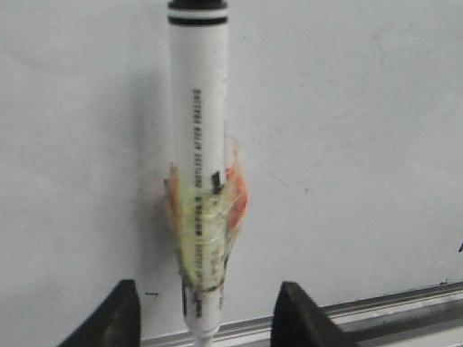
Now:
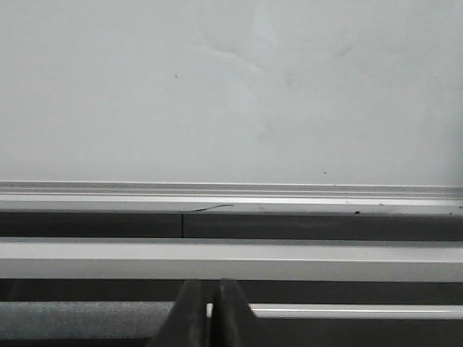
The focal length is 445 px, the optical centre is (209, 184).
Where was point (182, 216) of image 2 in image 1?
out of view
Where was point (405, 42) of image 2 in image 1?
out of view
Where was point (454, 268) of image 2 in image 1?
out of view
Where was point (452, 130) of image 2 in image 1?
[98, 281]
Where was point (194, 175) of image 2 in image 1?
out of view
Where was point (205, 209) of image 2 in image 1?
out of view
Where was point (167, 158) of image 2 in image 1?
out of view
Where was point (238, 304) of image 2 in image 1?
on the gripper
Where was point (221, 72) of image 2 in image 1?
out of view
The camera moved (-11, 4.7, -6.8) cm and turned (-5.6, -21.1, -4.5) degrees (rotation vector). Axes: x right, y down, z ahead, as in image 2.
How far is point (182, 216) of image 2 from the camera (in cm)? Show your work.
Same point in image 1: out of view, so can't triangulate
Estimated depth ≈ 27.9 cm
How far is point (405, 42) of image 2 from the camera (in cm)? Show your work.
Same point in image 1: out of view, so can't triangulate
Estimated depth ≈ 21.4 cm
